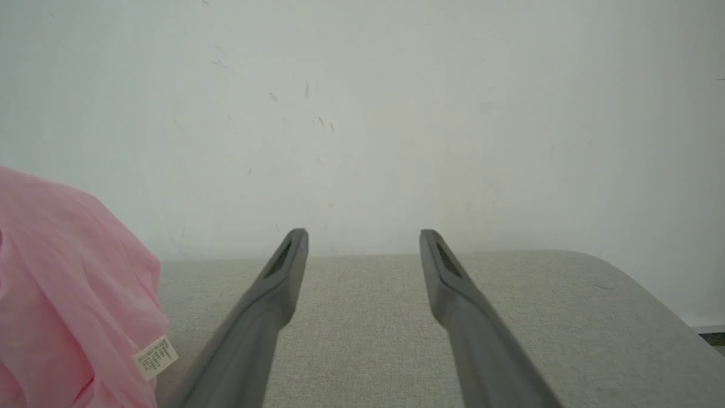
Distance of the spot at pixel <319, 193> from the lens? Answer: 59.3 cm
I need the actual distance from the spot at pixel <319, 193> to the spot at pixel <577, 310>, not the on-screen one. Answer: 45.3 cm
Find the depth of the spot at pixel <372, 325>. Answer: 30.7 cm
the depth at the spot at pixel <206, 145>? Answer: 59.6 cm
